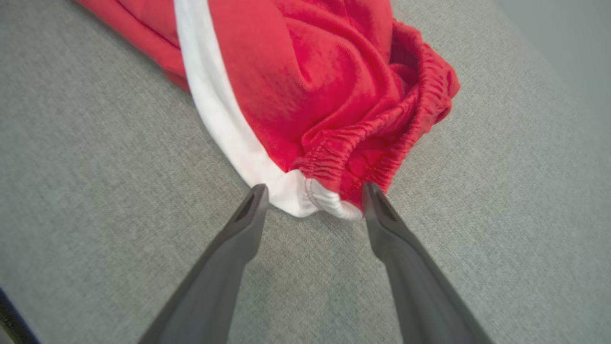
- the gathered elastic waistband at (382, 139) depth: 12 cm
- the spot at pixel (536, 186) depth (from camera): 16 cm
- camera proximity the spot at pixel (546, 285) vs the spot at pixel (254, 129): the spot at pixel (254, 129)
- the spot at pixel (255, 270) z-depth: 11 cm
